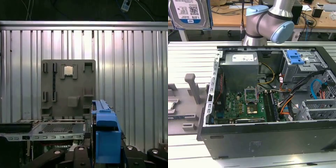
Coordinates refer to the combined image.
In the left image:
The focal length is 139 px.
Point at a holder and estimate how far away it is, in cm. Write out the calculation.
Location: (68, 88)
Edge pixels: (68, 59), (68, 118)
Size in pixels = 118 - 59 = 59 px
Real size ≈ 22.8 cm
Distance = focal length × real size / size in pixels = 139 × 22.8 / 59 = 53.7 cm
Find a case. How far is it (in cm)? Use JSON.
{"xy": [35, 131], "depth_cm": 38.9}
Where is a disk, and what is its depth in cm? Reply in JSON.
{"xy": [105, 136], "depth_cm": 11.6}
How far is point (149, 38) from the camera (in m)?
0.56
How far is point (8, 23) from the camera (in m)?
0.53
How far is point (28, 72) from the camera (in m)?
0.54
